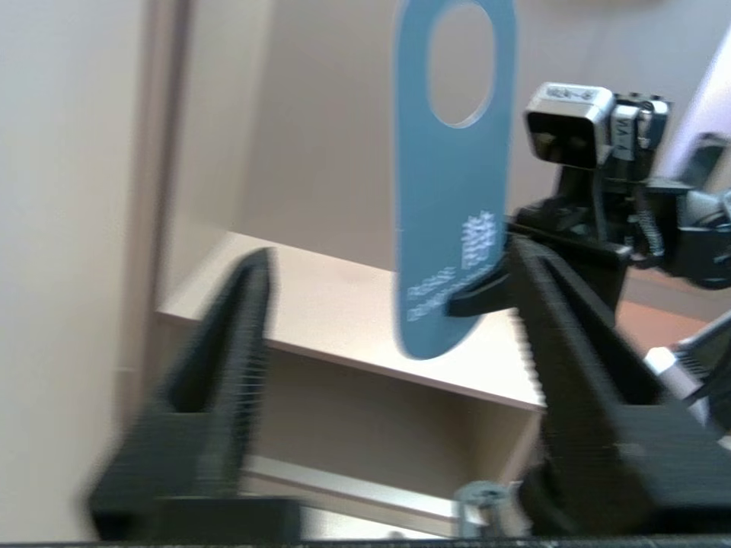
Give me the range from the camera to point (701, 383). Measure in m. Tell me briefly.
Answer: The camera is separated from point (701, 383) by 0.399 m.
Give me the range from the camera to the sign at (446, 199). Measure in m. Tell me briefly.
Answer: The camera is separated from the sign at (446, 199) by 0.246 m.
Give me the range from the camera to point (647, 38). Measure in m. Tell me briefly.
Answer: The camera is separated from point (647, 38) by 1.130 m.
